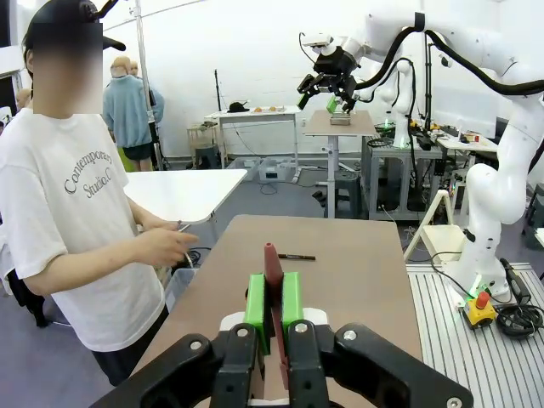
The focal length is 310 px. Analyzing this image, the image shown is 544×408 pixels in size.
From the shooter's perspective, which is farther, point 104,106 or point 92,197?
point 104,106

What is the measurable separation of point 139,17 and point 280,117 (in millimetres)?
2195

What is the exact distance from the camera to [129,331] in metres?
0.740

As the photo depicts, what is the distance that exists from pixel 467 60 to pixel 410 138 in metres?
1.806

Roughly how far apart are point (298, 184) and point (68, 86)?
3349 mm

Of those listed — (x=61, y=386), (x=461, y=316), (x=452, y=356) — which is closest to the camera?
(x=452, y=356)

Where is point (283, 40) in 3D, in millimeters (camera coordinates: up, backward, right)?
(2330, -3776, 131)

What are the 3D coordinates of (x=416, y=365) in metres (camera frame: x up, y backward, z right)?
(-0.049, -0.082, 0.046)

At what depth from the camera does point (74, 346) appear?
1.639m

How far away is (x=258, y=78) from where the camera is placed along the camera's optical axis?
4.092 m

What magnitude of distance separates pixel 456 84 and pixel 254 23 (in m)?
2.876

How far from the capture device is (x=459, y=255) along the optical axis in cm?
106.5

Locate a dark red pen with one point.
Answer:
(272, 270)

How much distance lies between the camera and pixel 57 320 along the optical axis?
5.915ft

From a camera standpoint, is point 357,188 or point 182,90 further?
point 182,90

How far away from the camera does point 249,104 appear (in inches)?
168.57

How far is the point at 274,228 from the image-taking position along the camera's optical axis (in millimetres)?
1070

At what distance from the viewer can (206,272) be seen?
34.26 inches
